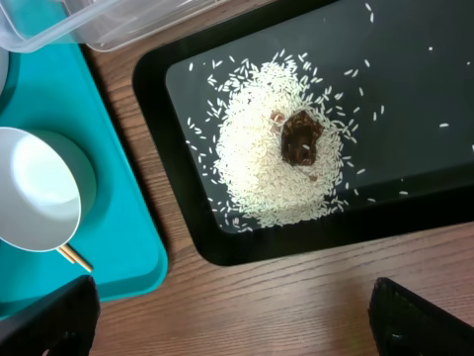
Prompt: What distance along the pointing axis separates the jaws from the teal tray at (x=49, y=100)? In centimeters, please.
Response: Roughly 23.4 centimeters.

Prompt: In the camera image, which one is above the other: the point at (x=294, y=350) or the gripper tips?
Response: The gripper tips appear above the point at (x=294, y=350) in the camera image.

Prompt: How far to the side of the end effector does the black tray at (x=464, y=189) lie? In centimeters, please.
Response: Just about 18.7 centimeters right.

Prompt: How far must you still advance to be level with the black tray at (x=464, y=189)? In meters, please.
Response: I'd say 0.159 meters.

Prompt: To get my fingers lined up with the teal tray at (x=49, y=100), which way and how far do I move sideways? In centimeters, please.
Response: Probably 17.6 centimeters left.

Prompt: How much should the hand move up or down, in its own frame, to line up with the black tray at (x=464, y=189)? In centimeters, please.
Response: It's 4.5 centimeters down in the gripper's frame.

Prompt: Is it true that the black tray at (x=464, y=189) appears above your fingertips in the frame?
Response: Yes.

